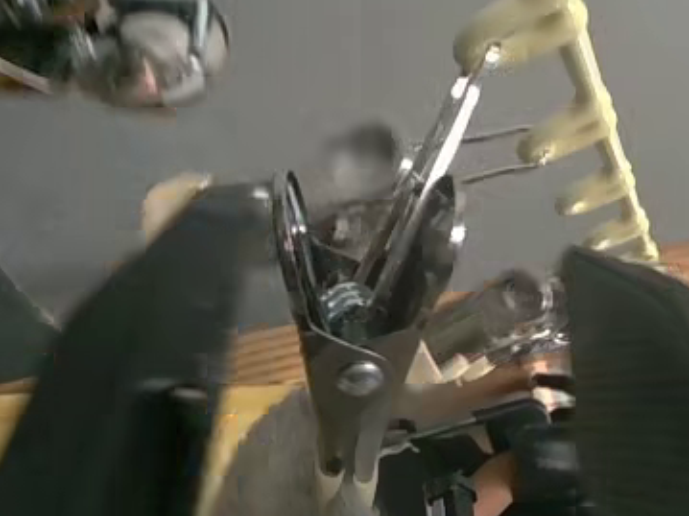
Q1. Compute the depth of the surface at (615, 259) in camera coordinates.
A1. Approximately 0.097 meters.

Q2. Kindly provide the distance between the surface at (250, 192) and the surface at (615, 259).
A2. Approximately 0.049 meters.

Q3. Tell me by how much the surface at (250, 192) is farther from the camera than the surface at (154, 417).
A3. Approximately 0.037 meters.

